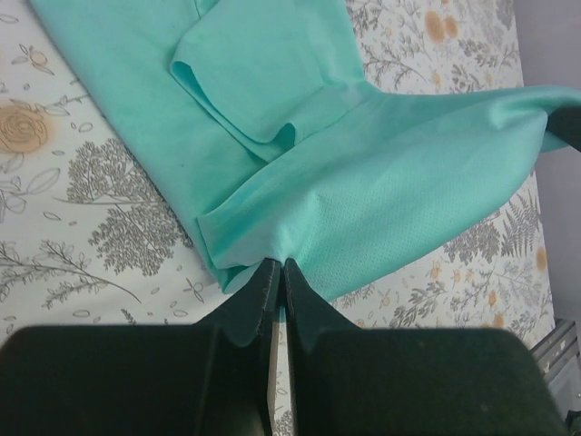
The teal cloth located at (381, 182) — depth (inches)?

Around 6.6 inches.

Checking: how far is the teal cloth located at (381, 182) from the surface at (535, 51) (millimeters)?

I'd say 622 millimeters.

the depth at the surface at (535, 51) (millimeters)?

Its depth is about 587 millimeters.

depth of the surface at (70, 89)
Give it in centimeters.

Approximately 21.1 centimeters.

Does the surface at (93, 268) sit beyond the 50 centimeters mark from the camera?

No.

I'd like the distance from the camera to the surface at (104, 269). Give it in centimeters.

Roughly 21.6 centimeters from the viewpoint.

